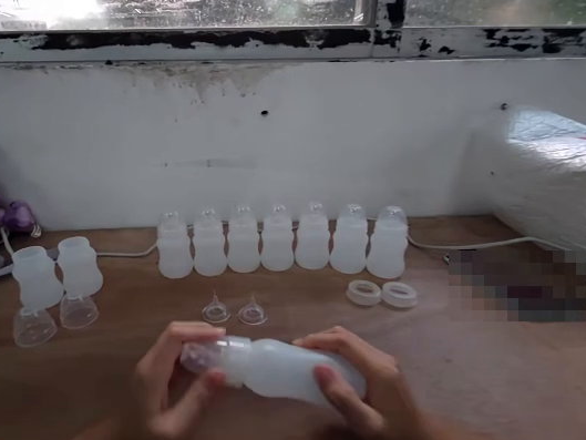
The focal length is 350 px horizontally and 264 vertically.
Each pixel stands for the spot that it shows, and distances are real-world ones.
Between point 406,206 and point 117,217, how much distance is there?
60.4 centimetres

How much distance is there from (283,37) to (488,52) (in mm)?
430

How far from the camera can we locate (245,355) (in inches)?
12.16

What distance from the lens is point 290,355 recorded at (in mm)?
314

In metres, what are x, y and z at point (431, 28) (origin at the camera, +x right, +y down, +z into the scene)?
(0.274, -0.500, 0.677)

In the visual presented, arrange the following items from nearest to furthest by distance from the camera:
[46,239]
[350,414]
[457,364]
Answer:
[350,414] < [457,364] < [46,239]

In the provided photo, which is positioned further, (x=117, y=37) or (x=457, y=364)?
(x=117, y=37)

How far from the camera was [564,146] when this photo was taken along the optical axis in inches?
22.10

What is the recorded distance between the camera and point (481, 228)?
79.2 centimetres

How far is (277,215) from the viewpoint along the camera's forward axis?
54.1 cm

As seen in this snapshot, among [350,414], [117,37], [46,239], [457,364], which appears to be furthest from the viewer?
[46,239]

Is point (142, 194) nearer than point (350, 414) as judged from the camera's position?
No

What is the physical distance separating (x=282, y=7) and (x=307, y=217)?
49.1 cm

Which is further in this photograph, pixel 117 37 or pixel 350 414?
pixel 117 37

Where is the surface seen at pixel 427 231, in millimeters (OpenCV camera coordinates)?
(249, 21, 751)

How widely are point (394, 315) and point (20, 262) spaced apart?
1.603 feet

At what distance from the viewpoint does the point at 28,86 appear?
49.3 cm

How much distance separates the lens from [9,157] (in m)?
0.566

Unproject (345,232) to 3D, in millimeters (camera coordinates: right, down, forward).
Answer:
(73, 20, 559)

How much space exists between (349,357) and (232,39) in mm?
626

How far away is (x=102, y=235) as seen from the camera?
67.2 centimetres

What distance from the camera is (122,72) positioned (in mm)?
516

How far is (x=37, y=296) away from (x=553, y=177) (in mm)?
732
